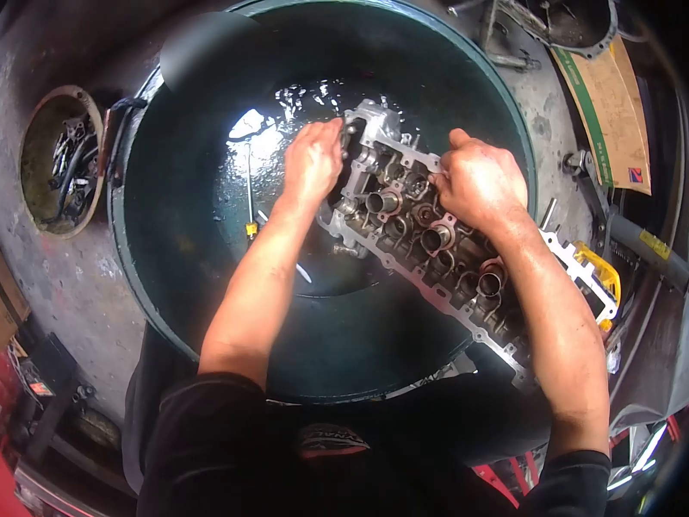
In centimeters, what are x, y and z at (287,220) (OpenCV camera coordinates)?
(-7.2, -4.8, 32.9)

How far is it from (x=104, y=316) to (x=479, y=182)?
930mm

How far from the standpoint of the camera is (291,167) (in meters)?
0.355

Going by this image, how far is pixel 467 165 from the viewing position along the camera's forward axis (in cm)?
24.1

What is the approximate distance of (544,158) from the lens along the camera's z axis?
571 mm

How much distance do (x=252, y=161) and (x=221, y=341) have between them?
33.7 centimetres

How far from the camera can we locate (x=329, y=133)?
1.080 ft

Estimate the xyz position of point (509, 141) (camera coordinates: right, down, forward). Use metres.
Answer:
(0.242, -0.167, 0.299)

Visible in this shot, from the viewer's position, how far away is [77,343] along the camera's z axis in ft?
1.732

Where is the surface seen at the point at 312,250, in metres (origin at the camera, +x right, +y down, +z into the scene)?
(-0.067, -0.017, 0.549)

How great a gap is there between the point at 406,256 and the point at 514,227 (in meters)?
0.186

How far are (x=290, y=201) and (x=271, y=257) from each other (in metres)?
0.083

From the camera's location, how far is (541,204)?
64.2 cm

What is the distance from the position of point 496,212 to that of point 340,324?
14.84 inches

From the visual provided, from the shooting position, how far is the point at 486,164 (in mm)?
234

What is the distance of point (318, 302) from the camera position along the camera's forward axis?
59.9cm

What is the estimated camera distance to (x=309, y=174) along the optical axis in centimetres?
33.2
